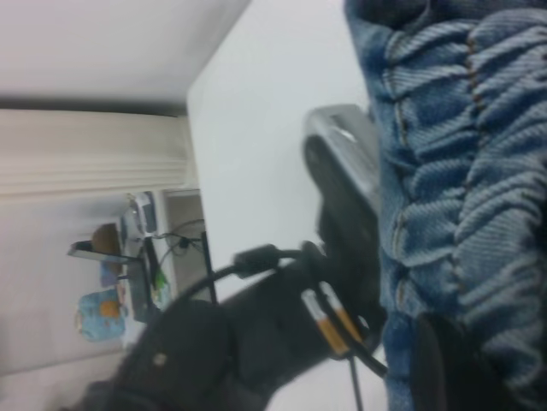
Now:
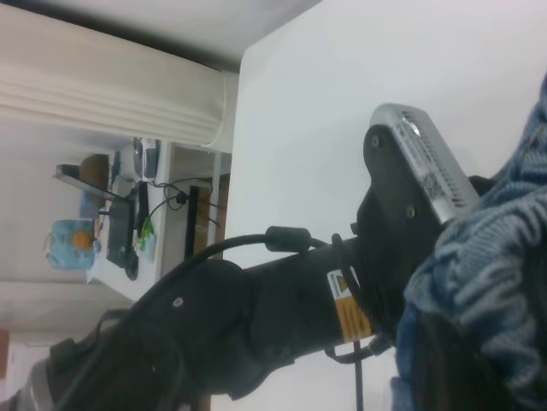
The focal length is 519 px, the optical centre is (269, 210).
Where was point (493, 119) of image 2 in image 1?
[361, 92]
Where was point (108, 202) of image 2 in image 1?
[125, 266]
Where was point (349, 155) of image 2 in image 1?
[278, 156]
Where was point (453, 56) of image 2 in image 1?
[325, 51]
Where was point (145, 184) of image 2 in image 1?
[150, 239]
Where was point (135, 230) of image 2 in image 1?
[151, 285]
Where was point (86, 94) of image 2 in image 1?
[59, 166]
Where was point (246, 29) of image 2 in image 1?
[184, 74]
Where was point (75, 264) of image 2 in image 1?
[108, 333]
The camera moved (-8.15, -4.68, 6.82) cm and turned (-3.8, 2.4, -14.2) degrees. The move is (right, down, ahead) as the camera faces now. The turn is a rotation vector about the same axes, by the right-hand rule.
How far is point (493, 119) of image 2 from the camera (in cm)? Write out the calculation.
In image 1: (361, 92)
Lens distortion: small
With the camera's turn undone = (361, 92) rotated by (3.8, -2.4, 14.2) degrees = (371, 81)
Disparity in x = 371 - 493 = -122 px
Pixels from centre = 371 - 269 = 102 px
Depth = (focal length * move right - pixels from centre * move ahead) / disparity = (519 * (-8.15) - 102 * 6.82) / (-122) = (-4229.85 - 695.64) / (-122) = -4925.49 / (-122) = 40.4 cm
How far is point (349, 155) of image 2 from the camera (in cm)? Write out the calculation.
In image 1: (278, 156)
Lens distortion: small
With the camera's turn undone = (278, 156) rotated by (3.8, -2.4, 14.2) degrees = (274, 123)
Disparity in x = 274 - 349 = -75 px
Pixels from centre = 274 - 269 = 5 px
Depth = (focal length * move right - pixels from centre * move ahead) / disparity = (519 * (-8.15) - 5 * 6.82) / (-75) = (-4229.85 - 34.1) / (-75) = -4263.95 / (-75) = 56.9 cm
